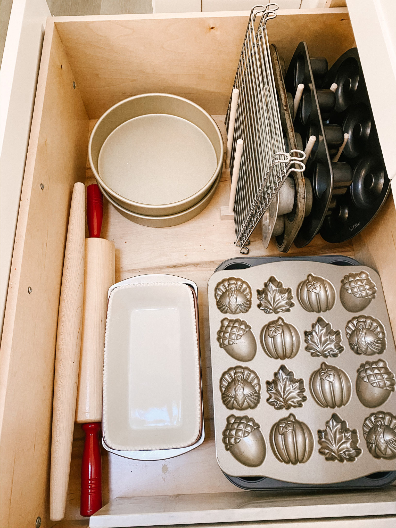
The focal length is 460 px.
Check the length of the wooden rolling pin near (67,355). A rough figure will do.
488 millimetres
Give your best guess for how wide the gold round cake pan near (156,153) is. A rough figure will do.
236 millimetres
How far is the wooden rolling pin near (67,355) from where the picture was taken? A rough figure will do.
665 millimetres
